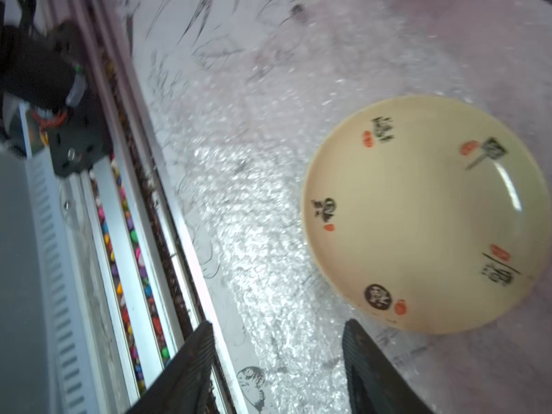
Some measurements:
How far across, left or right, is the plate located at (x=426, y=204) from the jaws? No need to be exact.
The left/right displacement of the plate located at (x=426, y=204) relative to the tool tip is 11 cm to the right.
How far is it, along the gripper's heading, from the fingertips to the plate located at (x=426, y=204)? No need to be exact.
In the pointing direction, the distance still to close between the jaws and the plate located at (x=426, y=204) is 9 cm.
